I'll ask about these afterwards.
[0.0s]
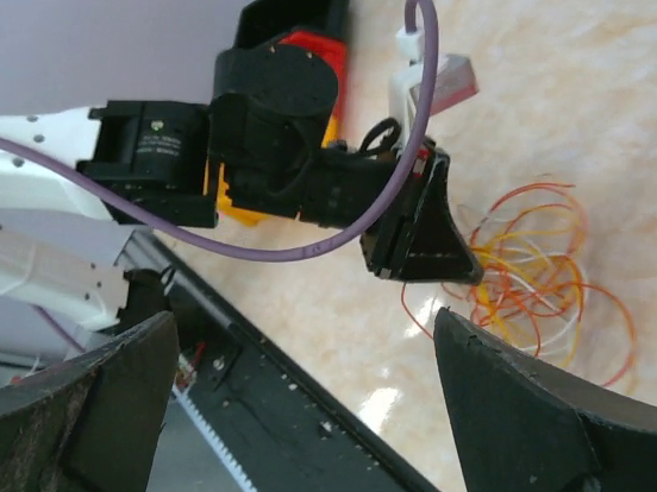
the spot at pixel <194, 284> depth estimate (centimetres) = 69
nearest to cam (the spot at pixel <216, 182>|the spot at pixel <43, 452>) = spot at pixel <43, 452>
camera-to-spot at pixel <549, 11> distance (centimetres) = 50
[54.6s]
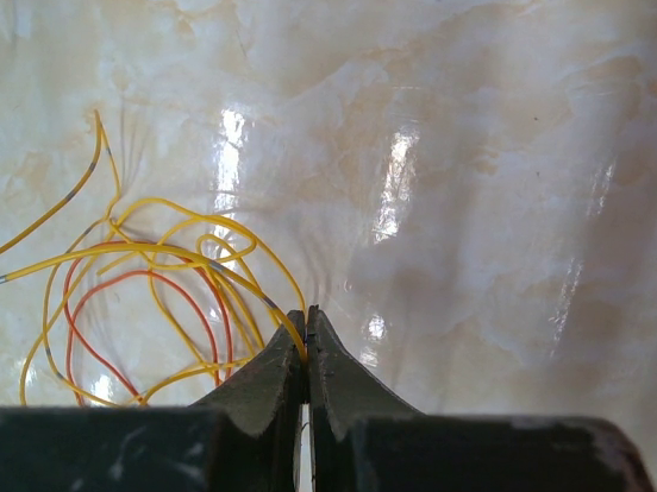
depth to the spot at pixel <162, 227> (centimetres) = 20
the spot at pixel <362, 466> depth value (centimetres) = 3
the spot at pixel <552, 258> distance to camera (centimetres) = 16
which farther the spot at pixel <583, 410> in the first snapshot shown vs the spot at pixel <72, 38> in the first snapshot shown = spot at pixel <72, 38> in the first snapshot shown
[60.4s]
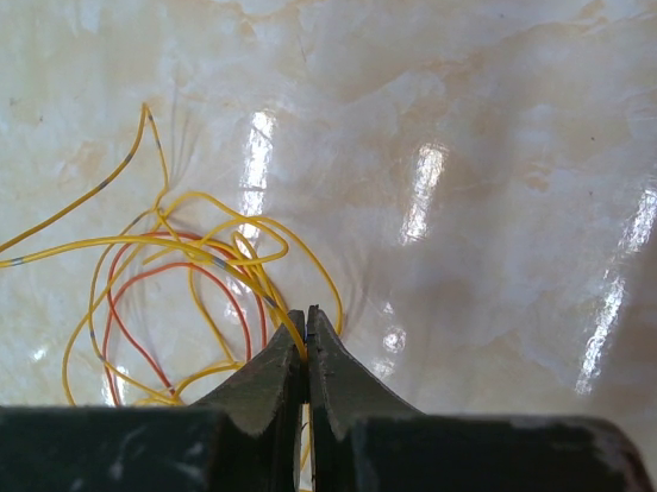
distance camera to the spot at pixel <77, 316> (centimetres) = 26
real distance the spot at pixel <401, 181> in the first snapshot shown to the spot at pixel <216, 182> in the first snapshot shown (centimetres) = 11
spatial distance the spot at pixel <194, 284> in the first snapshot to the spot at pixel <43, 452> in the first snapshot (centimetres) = 64
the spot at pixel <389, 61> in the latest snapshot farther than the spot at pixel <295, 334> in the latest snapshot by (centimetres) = 5
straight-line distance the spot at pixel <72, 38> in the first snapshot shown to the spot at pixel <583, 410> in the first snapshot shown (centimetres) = 82
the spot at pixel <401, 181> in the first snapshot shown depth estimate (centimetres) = 28
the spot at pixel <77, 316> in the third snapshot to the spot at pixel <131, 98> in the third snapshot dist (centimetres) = 12
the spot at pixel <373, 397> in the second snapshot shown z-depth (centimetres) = 8
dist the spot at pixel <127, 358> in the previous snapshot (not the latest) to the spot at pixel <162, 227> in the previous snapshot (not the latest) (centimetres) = 7
